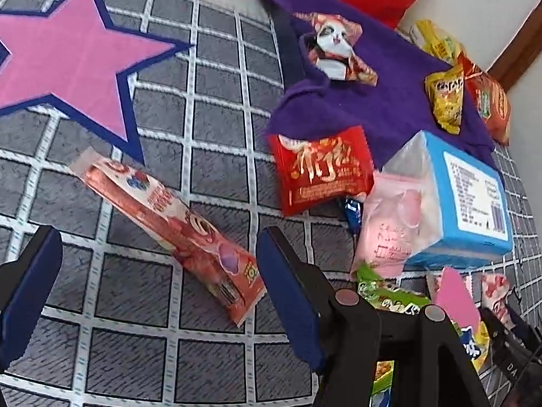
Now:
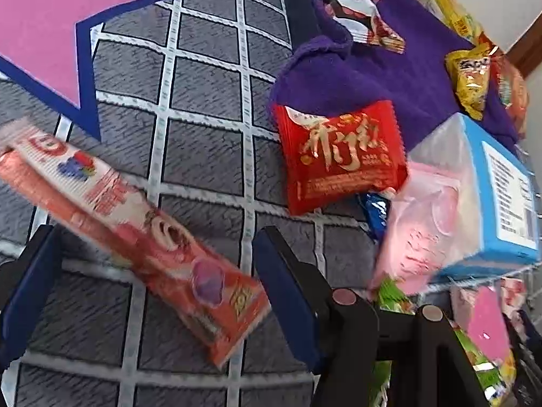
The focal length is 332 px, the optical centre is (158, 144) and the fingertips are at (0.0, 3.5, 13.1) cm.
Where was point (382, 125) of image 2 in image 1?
[354, 145]
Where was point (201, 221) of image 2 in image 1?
[219, 220]
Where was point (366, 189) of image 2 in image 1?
[343, 194]
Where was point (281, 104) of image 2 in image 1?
[275, 133]
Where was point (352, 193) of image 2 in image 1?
[331, 198]
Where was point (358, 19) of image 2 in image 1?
[337, 59]
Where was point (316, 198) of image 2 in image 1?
[303, 203]
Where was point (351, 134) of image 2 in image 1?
[328, 154]
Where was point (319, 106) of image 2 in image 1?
[303, 134]
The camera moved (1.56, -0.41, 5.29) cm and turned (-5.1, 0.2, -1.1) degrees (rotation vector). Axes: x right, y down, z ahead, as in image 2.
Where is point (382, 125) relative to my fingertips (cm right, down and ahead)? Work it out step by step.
Same point in image 1: (354, 145)
Lens distortion: too large to triangulate
Depth ≈ 14.4 cm
Right of the camera ≈ 11.7 cm
Down from the camera ≈ -1.0 cm
Offset = (right, down, depth) - fingertips = (11.7, -1.0, 14.4) - (0.0, 3.5, 13.1) = (11.7, -4.5, 1.3) cm
Is that point where the fingertips would close? no
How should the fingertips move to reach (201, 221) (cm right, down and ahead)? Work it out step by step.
Same point in image 1: (219, 220)
Lens distortion: small
With the camera's turn undone = (219, 220) rotated by (5.1, -0.2, 1.1) degrees = (216, 191)
Disparity in y = 191 - 221 = -30 px
Pixels from centre = 191 - 144 = 47 px
Depth = (focal length * move down - pixels from centre * move ahead) / disparity = (332 * (-0.41) - 47 * 5.29) / (-30) = (-136.12 - 248.63) / (-30) = -384.75 / (-30) = 12.8 cm
Right of the camera = (x - centre x) * depth / focal length = (201 - 158) * 12.8 / 332 = 1.7 cm
Down from the camera = (y - centre y) * depth / focal length = (221 - 144) * 12.8 / 332 = 3.0 cm
Offset = (right, down, depth) - fingertips = (1.7, 3.0, 12.8) - (0.0, 3.5, 13.1) = (1.7, -0.5, -0.3) cm
Is that point where the fingertips would close? yes
